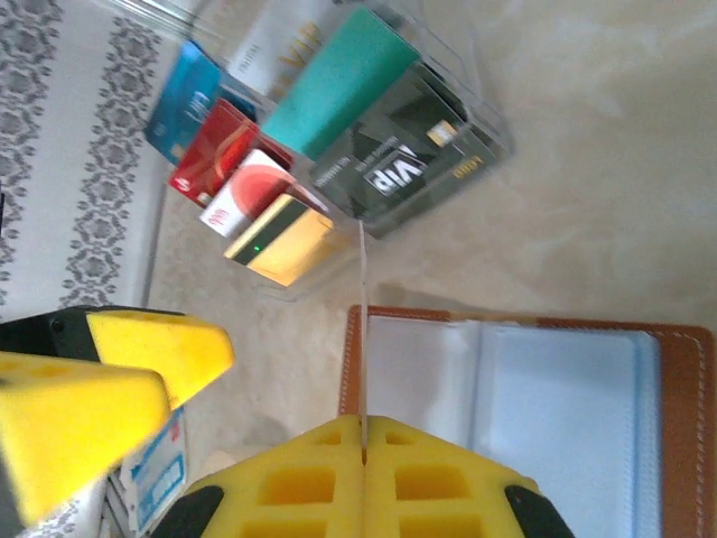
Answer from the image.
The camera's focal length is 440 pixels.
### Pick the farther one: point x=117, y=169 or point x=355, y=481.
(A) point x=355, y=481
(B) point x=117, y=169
B

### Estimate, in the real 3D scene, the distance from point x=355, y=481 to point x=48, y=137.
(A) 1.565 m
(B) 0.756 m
B

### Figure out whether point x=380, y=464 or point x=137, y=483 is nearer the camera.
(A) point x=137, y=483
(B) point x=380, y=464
B

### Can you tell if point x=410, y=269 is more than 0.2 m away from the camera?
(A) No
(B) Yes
B

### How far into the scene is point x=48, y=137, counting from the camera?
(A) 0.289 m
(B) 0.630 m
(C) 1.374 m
B

